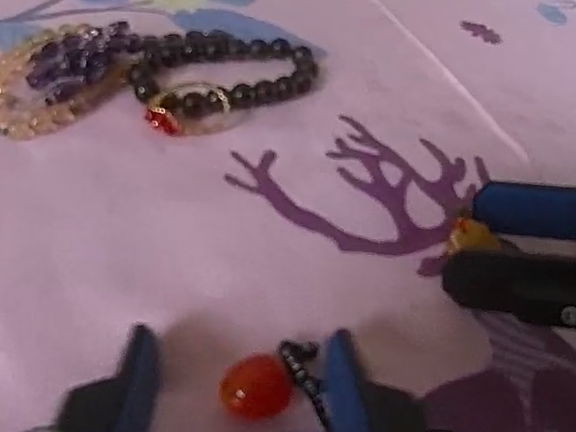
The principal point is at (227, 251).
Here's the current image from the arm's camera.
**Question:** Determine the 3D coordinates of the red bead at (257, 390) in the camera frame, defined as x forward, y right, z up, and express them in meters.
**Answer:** 0.115, 0.004, -0.037

